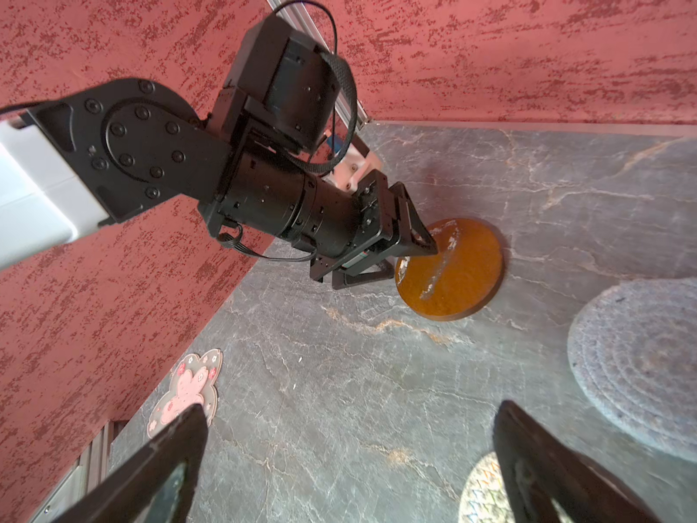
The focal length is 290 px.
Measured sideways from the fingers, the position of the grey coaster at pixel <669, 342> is 21 centimeters right.
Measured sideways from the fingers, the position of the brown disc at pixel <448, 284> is 10 centimeters right.
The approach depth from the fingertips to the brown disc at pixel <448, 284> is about 18 centimeters.
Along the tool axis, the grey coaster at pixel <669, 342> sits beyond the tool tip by 8 centimeters.
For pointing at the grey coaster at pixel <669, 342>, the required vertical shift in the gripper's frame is down.
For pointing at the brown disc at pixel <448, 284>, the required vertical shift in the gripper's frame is down.
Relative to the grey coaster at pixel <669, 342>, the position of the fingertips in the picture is lower.
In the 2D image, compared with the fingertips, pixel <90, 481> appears lower.
